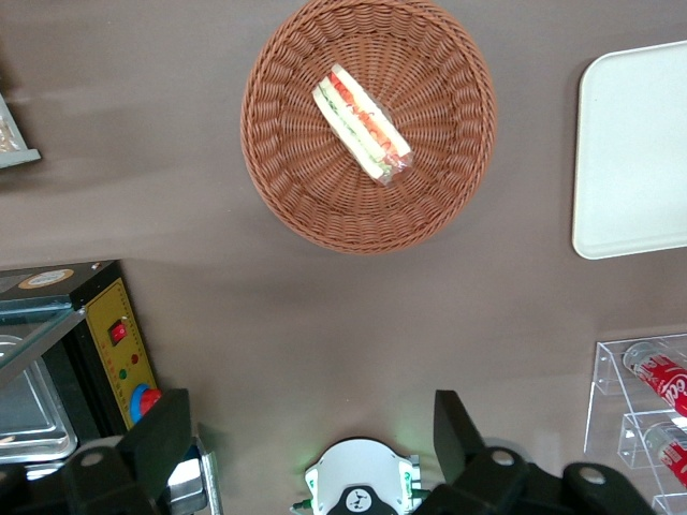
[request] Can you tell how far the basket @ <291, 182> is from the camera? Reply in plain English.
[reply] Measured from the camera, the basket @ <291, 182> is 534 millimeters away.
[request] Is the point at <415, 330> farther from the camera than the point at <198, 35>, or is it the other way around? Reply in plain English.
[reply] Of the point at <415, 330> and the point at <198, 35>, the one with the larger depth is the point at <415, 330>.
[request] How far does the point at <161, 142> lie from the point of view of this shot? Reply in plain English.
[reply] Relative to the camera, the point at <161, 142> sits at a depth of 531 millimeters.
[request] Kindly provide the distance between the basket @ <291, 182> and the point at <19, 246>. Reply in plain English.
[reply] The distance from the basket @ <291, 182> to the point at <19, 246> is 397 millimeters.
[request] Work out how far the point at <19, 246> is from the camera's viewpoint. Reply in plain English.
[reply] In this image, the depth of the point at <19, 246> is roughly 579 millimeters.
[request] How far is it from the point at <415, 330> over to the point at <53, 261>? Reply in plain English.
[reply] The actual distance between the point at <415, 330> and the point at <53, 261> is close to 535 millimeters.
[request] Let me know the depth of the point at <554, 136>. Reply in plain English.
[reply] The point at <554, 136> sits 533 millimeters from the camera.
